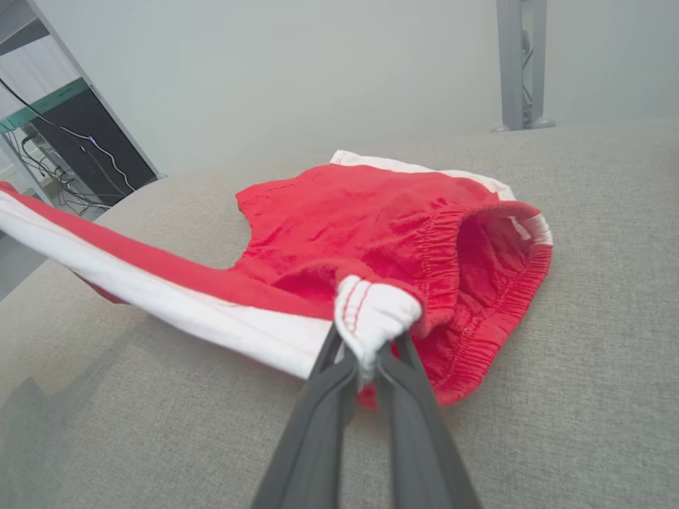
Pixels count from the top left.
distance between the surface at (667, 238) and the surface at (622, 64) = 47.9cm
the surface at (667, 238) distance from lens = 19.5cm
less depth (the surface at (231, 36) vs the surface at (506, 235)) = the surface at (506, 235)
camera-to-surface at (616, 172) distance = 25.6cm
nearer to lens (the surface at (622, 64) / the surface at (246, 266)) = the surface at (246, 266)
